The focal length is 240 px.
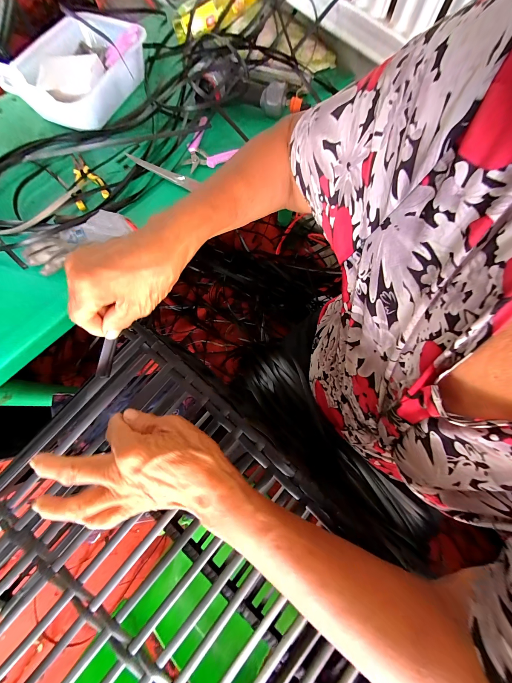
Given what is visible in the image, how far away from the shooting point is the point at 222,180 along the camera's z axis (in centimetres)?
23.8

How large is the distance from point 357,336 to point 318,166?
180 millimetres

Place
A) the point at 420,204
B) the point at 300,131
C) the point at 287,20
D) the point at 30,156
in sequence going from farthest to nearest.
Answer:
the point at 287,20 > the point at 30,156 > the point at 300,131 > the point at 420,204

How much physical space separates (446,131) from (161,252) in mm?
208

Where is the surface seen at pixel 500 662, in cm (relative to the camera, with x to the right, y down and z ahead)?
(14.1, 18.5, 13.7)

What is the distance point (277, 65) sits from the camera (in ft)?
1.712

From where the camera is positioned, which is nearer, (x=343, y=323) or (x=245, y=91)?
(x=343, y=323)

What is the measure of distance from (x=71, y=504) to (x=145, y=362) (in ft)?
0.461

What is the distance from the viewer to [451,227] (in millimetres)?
161

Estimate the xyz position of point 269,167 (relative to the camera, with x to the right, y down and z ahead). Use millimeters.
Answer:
(15, -192, 261)

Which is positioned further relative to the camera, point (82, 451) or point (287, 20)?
point (287, 20)

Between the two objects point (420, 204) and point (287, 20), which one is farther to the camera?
point (287, 20)

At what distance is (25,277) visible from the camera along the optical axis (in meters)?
0.424

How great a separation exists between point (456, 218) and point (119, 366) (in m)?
0.338

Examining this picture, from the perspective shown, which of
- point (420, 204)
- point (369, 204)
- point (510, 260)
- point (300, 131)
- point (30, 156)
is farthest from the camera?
point (30, 156)

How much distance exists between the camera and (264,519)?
17.9cm

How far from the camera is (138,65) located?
0.521 meters

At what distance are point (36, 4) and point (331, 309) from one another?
252.0 centimetres

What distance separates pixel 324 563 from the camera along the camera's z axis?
17.1 cm

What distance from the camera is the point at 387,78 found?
0.555 ft

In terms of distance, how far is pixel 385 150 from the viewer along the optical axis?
182 millimetres

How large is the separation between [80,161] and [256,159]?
47.2 cm

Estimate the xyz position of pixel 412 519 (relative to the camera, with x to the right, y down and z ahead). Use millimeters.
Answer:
(253, 286, 382)
